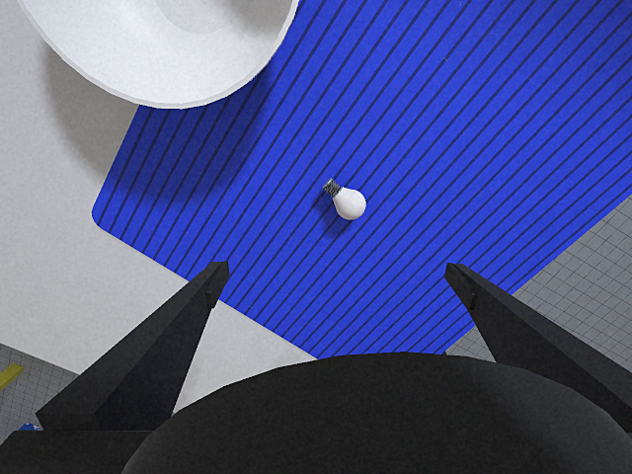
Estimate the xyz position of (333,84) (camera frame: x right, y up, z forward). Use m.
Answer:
(0.013, 0.113, 0.231)

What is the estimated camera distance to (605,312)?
1263 millimetres

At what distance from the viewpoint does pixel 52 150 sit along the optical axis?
0.262 meters

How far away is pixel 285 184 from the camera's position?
0.261 m

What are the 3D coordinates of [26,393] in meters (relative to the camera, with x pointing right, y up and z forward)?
(-1.506, -0.813, 1.617)

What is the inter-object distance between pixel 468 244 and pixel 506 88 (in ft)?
0.407

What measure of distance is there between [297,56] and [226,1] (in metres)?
0.057

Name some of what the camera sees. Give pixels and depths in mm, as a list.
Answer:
- bulb (346, 199): 241 mm

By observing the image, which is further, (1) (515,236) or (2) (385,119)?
(1) (515,236)

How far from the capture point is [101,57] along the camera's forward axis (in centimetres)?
19.4

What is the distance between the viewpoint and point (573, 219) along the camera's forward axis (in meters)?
0.261

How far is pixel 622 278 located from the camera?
120.3 centimetres

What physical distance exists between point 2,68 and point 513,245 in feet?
1.432

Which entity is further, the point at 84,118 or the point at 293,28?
the point at 84,118

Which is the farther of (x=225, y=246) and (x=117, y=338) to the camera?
(x=117, y=338)

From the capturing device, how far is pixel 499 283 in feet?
0.941

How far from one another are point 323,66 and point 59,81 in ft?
0.670

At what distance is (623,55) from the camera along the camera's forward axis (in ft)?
0.705
